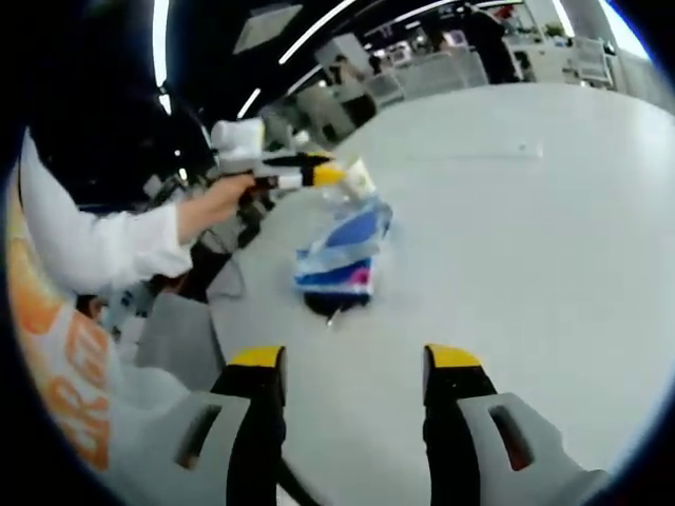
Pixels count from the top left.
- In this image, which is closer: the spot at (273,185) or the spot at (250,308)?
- the spot at (273,185)
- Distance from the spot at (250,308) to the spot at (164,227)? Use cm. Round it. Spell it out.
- twenty-four centimetres
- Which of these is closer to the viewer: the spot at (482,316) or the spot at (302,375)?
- the spot at (482,316)
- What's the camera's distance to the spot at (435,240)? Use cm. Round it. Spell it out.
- twenty-eight centimetres
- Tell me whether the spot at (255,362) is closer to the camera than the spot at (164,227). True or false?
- true
